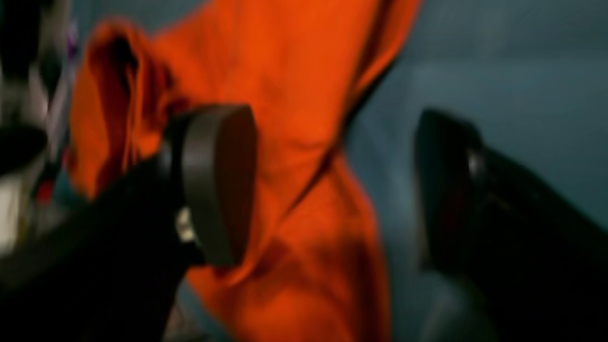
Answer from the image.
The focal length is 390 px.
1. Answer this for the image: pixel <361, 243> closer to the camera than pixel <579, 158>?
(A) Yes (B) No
B
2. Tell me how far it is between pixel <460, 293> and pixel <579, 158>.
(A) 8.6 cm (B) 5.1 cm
B
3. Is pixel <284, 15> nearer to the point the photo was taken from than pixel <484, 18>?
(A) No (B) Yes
A
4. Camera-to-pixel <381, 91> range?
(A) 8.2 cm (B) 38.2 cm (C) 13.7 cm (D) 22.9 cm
C
